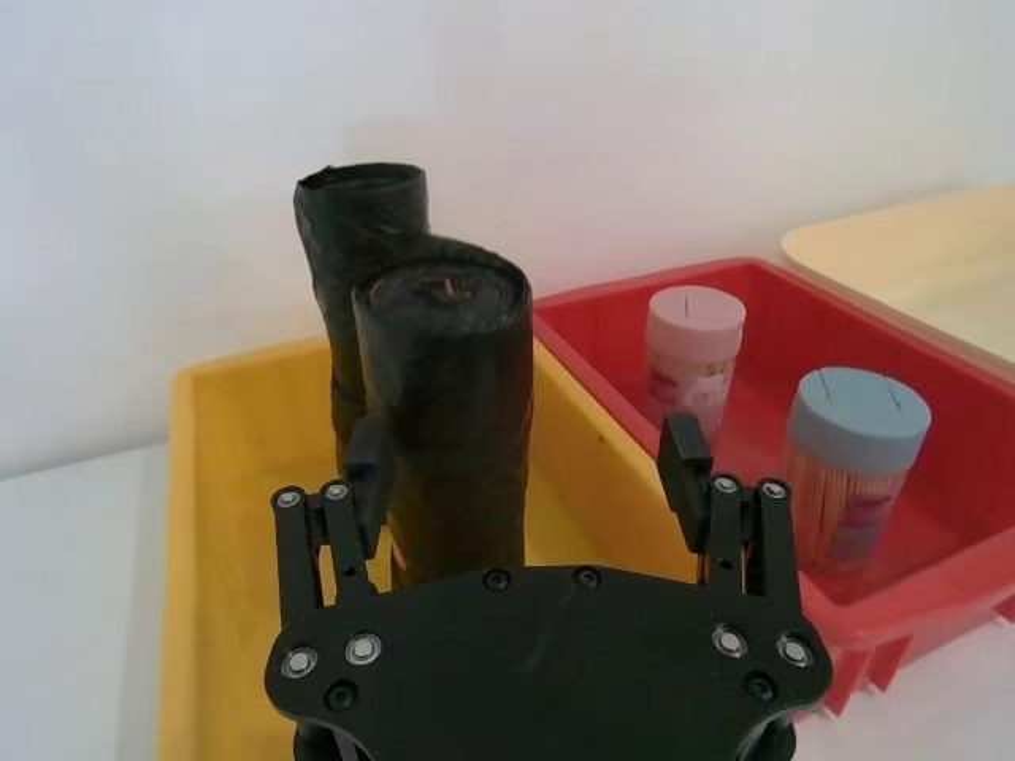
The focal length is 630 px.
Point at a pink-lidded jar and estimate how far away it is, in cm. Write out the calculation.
Position in the image: (695, 321)
Edges: (649, 348), (733, 369)
Apparent span = √((733 − 649)² + (369 − 348)²) = 87 px
Actual span ≈ 4.7 cm
Distance from the camera = focal length × actual span ÷ apparent span = 630 × 4.7 ÷ 87 = 34.0 cm
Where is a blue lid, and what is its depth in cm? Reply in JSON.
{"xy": [861, 420], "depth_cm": 25.9}
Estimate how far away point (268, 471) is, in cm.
35.5
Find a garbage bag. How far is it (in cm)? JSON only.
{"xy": [441, 316], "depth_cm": 15.7}
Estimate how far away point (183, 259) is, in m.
0.32
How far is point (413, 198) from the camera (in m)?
0.23
